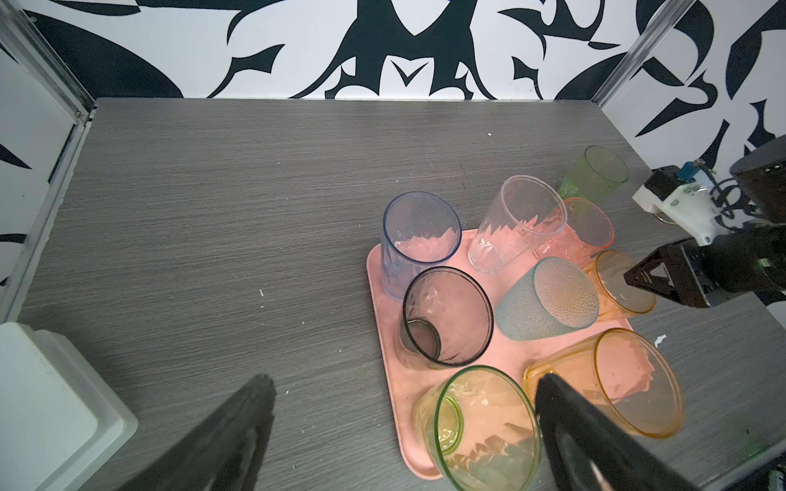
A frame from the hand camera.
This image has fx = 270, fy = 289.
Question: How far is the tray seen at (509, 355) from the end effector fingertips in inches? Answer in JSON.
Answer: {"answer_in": 13.2}

